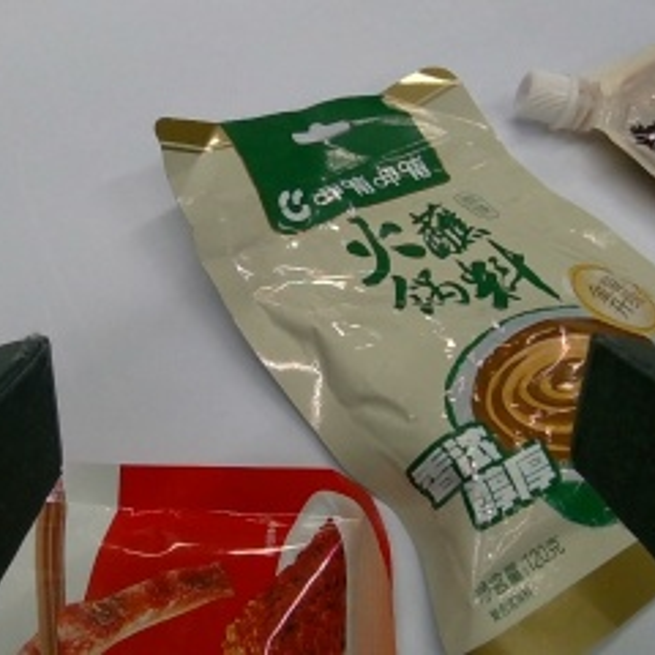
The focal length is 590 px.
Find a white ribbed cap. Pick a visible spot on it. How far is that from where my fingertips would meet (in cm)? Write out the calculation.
Where the fingertips would meet: at (304, 366), depth ≈ 11.4 cm
White ribbed cap: at (549, 88), depth ≈ 22.2 cm
Forward = object depth - fingertip depth = 22.2 - 11.4 = 10.8 cm
Right of the fingertips ≈ 10.2 cm
Down from the fingertips ≈ -9.8 cm
Straight-line distance = sqrt(forward^2 + right^2 + down^2) = sqrt(10.8^2 + 10.2^2 + (-9.8)^2) = 17.8 cm
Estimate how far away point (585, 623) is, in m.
0.12
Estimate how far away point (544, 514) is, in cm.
12.9
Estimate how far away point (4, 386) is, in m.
0.08
